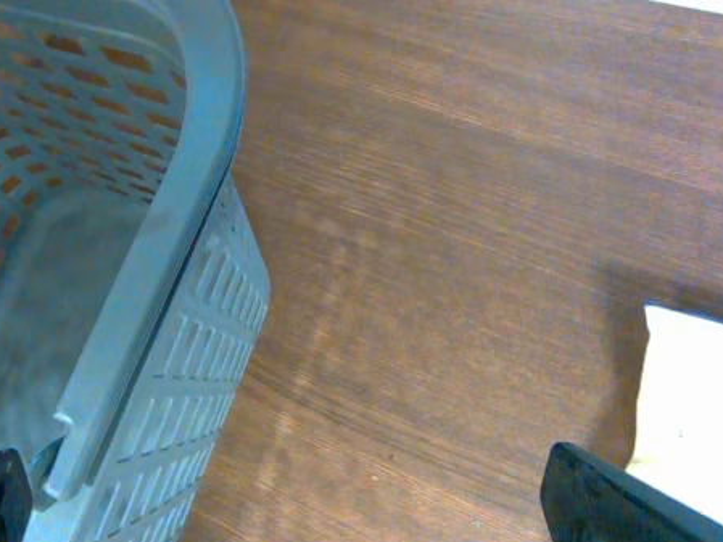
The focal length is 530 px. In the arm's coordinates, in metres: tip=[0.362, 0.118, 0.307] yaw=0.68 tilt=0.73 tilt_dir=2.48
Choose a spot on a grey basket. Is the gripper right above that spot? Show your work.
Grey basket: at (21, 283)
Spot straight below the gripper: (368, 436)
Error right in the image ≈ -0.285 m
Error up in the image ≈ 0.120 m
Image right, in the arm's axes = (cos(yaw), sin(yaw)) = (cos(0.68), sin(0.68)) = (0.778, 0.629)
Image up, in the arm's axes = (-sin(yaw), cos(yaw)) = (-0.629, 0.778)
Move = error right * image right + error up * image up = -0.285 * (0.778, 0.629) + 0.120 * (-0.629, 0.778) = (-0.297, -0.086) m
Goal = tip + move = (0.362, 0.118) + (-0.297, -0.086) = (0.065, 0.032) m
Length of the move = sqrt((-0.297)^2 + (-0.086)^2) = 0.309 m
Lined up (within 0.02 m)? 0.309 >= 0.02, so no
